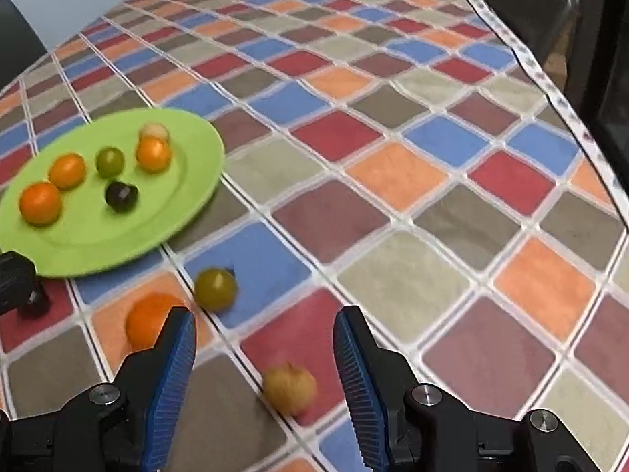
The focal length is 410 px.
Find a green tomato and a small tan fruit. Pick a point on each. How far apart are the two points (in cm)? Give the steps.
Green tomato: at (216, 289), depth ~ 24.2 cm
Small tan fruit: at (290, 388), depth ~ 18.9 cm
Gap across the image ~ 5.7 cm
Depth gap = 24.2 - 18.9 = 5.3 cm
Total distance = sqrt(gap across the image**2 + depth gap**2) = sqrt(5.7**2 + 5.3**2) = 7.8 cm
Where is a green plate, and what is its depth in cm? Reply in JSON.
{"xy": [191, 181], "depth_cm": 33.0}
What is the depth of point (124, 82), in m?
0.536
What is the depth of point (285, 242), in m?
0.290
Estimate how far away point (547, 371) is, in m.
0.188
